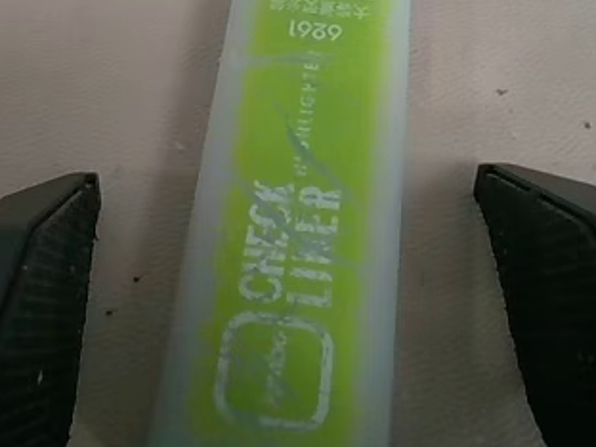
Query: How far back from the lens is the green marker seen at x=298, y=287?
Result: approx. 8.5 centimeters
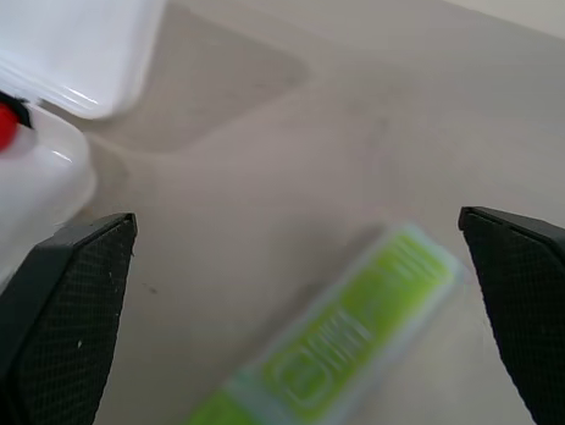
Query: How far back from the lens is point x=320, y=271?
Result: approx. 15.7 centimeters
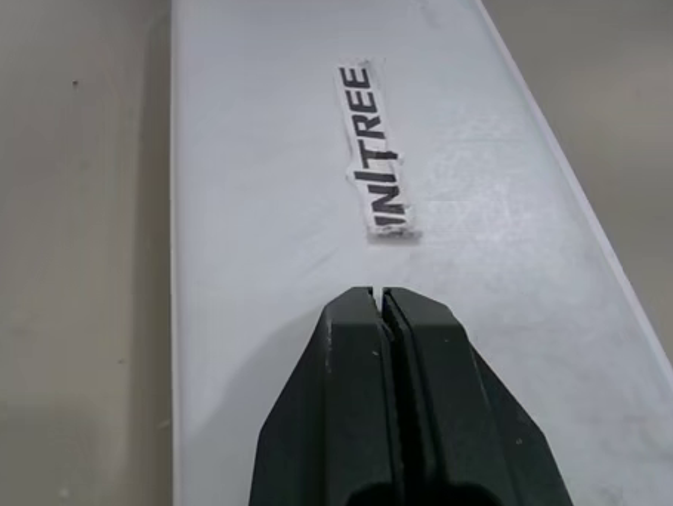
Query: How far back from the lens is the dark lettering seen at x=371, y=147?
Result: approx. 12.0 centimeters
